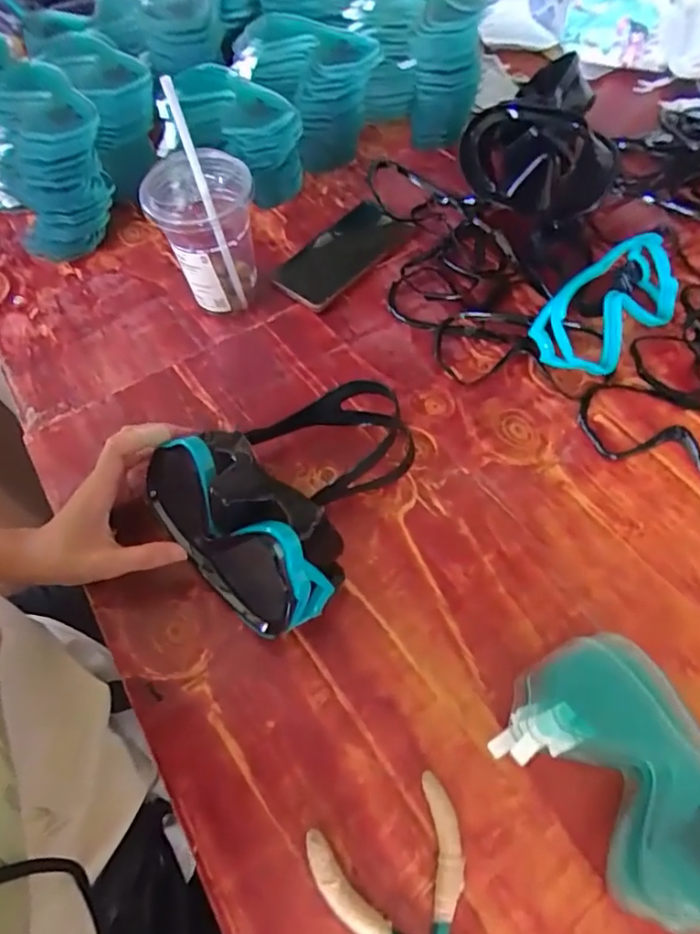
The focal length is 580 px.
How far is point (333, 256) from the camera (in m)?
0.607
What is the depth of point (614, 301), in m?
0.520
